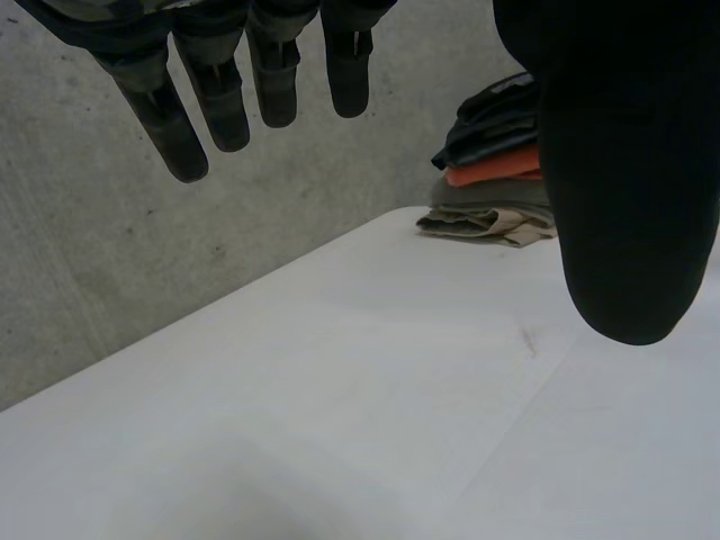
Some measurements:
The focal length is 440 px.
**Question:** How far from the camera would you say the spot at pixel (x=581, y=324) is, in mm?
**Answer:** 397

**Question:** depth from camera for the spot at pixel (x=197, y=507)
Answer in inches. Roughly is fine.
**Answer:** 12

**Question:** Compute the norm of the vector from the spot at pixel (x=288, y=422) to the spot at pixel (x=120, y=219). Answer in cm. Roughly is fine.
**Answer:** 42

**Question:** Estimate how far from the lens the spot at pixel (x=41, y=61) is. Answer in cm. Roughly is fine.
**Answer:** 54

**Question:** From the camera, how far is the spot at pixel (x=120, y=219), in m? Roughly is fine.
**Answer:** 0.62

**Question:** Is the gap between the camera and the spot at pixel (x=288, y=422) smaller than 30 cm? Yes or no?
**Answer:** no

